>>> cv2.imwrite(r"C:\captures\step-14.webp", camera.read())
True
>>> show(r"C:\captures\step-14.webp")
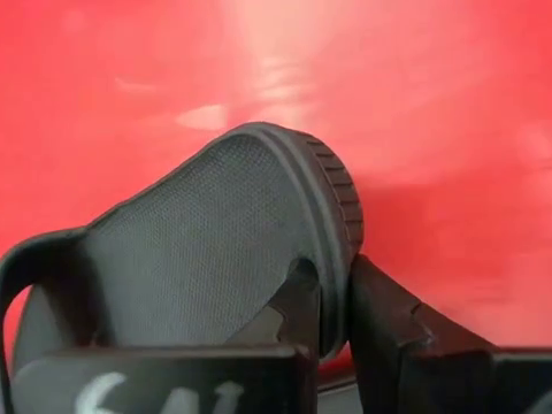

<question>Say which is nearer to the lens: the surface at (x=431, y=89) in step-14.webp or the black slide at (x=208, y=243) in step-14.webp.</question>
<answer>the black slide at (x=208, y=243) in step-14.webp</answer>
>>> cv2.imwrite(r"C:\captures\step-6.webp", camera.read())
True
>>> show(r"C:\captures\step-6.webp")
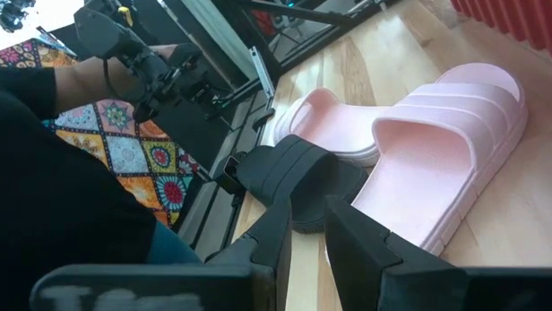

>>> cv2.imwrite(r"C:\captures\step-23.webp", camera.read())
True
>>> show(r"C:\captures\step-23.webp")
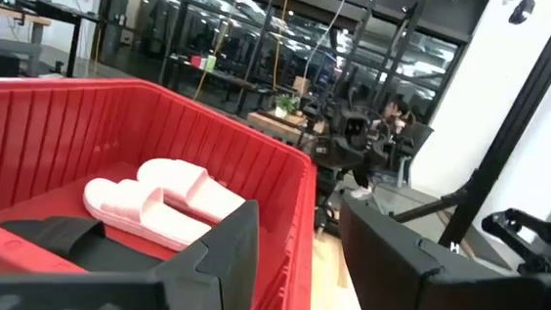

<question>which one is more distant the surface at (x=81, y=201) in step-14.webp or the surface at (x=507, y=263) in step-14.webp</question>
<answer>the surface at (x=81, y=201) in step-14.webp</answer>
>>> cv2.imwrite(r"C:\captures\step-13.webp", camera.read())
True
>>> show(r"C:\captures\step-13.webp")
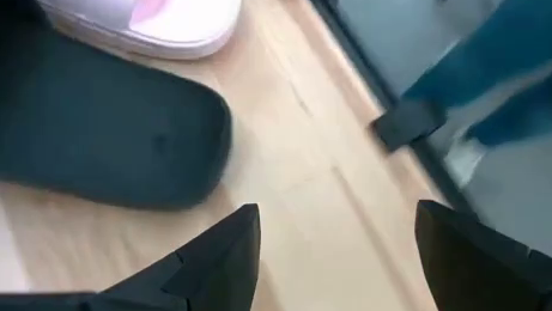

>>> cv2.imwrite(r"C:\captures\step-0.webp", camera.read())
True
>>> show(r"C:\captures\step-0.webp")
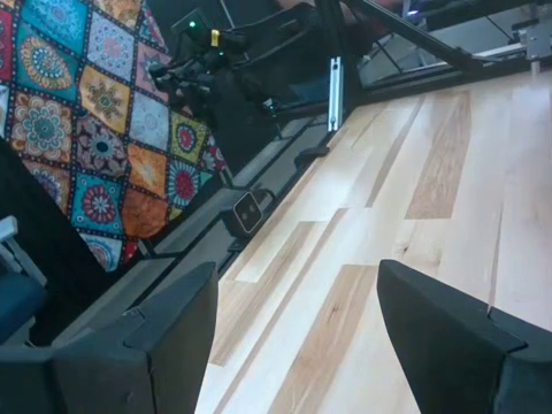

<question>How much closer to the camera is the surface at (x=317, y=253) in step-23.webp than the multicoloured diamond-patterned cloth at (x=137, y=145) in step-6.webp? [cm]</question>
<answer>187.8cm</answer>
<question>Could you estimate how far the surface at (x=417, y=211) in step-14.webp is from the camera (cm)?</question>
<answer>17.6cm</answer>
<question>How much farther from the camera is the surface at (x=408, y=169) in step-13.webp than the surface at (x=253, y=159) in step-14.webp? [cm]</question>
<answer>12.9cm</answer>
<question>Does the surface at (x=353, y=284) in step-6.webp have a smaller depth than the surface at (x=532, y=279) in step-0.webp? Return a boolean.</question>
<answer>true</answer>
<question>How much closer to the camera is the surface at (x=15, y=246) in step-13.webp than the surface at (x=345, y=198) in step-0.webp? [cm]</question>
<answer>29.0cm</answer>
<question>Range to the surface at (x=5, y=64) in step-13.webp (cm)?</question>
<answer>21.4cm</answer>
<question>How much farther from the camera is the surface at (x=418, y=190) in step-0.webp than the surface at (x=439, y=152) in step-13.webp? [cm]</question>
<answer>18.0cm</answer>
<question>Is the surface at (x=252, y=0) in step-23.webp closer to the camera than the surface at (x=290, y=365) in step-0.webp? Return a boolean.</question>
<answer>false</answer>
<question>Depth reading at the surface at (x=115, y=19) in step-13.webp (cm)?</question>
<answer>22.4cm</answer>
